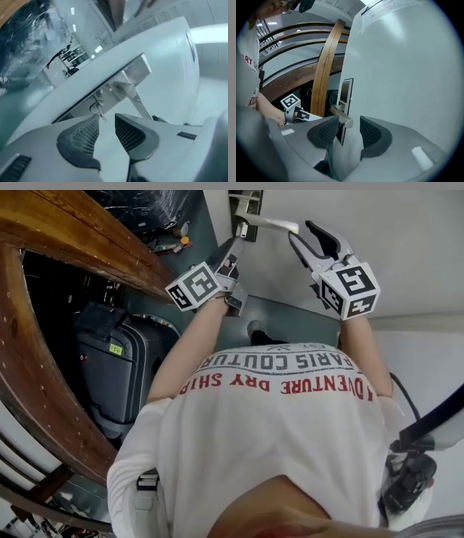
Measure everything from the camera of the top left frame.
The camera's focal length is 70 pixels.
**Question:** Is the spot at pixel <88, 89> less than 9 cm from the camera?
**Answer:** No.

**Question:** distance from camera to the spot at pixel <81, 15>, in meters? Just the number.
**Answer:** 1.594

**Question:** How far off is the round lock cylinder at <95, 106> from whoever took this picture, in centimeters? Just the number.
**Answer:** 18.0

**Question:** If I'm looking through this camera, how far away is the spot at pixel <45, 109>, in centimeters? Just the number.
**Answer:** 13.8

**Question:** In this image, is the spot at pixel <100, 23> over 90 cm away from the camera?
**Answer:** Yes.

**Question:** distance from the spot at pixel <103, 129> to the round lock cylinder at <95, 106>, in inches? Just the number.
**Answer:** 3.5

